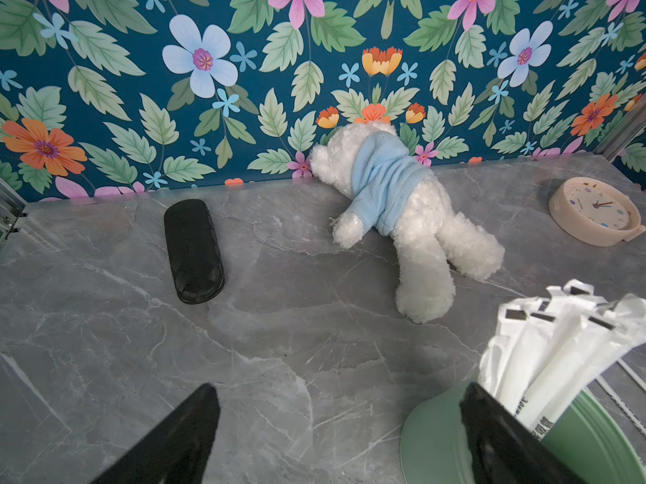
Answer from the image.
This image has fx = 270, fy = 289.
Up or down relative to the camera picture to get the arm pointing at the mint-green cylindrical cup?
a: up
b: down
b
To grab the blue shirt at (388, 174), do I steer left or right?
a: left
b: right
b
The mint-green cylindrical cup, left or right of the fingertips, and how much?
a: right: 16.2 cm
b: left: 16.2 cm
a
wrist camera vertical offset from the tool axis to the blue shirt
Up: 0.1 cm
